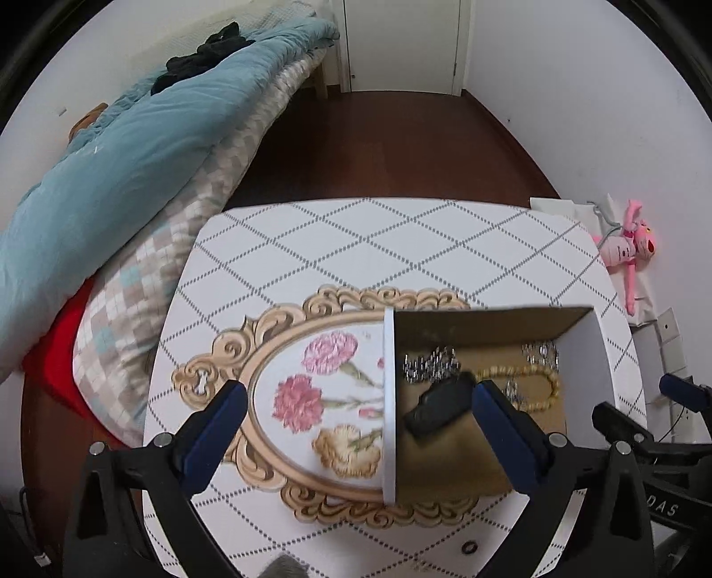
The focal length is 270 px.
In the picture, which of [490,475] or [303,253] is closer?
[490,475]

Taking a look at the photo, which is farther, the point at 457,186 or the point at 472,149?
the point at 472,149

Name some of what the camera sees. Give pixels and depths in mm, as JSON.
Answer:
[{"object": "box", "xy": [390, 400], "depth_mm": 142}]

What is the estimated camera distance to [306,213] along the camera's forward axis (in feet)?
1.03

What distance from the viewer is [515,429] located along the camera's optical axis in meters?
0.07

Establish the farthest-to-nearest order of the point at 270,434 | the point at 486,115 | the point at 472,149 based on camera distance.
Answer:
1. the point at 486,115
2. the point at 472,149
3. the point at 270,434

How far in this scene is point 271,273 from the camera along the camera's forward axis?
0.900ft

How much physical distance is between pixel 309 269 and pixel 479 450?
0.23 metres

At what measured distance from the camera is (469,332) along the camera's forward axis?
0.20m

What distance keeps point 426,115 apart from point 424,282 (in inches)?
64.21

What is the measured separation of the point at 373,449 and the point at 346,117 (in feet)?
5.58

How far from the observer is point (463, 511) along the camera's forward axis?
0.16 meters

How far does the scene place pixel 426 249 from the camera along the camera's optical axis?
0.919 ft

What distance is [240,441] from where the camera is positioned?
194mm

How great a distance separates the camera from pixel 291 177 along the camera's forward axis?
106.9cm

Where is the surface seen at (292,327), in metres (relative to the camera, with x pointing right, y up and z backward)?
(-0.060, -0.024, -0.244)

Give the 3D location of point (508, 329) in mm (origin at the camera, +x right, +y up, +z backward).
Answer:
(119, -22, -192)

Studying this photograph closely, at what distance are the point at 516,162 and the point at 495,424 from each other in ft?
4.96
